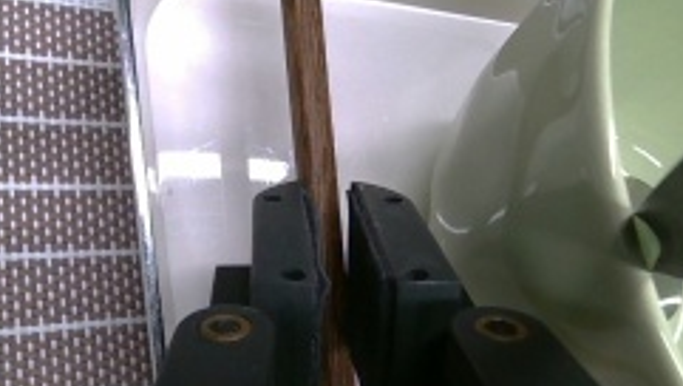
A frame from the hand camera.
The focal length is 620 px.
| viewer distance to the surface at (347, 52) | 5.9 in |
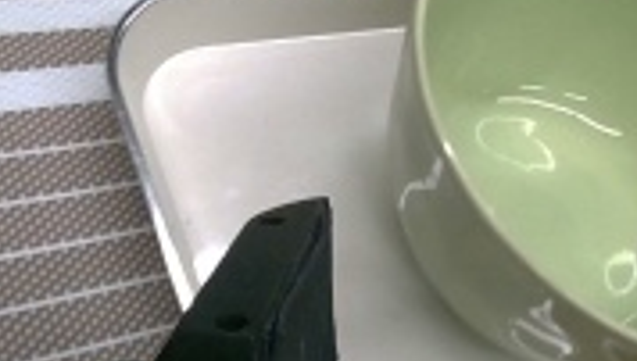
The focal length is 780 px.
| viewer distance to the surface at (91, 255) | 7.5 in |
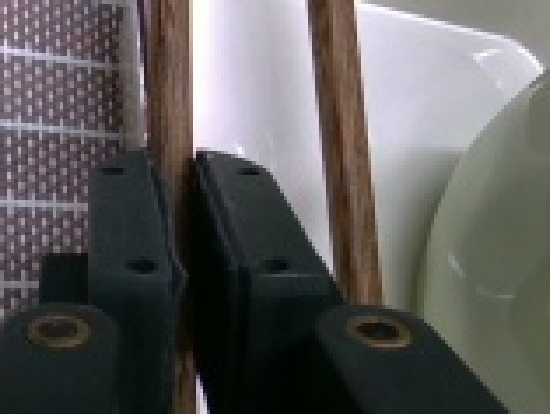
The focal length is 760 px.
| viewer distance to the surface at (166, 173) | 4.1 in |
